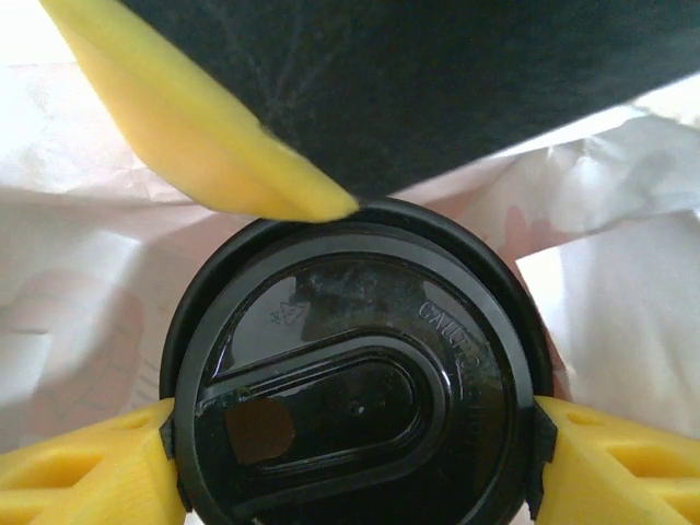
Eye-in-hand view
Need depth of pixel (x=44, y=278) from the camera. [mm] 145 millimeters.
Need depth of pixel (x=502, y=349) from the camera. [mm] 84 millimeters.
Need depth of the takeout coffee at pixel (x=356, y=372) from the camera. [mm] 85 millimeters.
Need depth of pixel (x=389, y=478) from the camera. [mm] 82 millimeters.
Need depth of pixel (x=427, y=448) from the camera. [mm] 83 millimeters.
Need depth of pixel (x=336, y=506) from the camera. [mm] 83 millimeters.
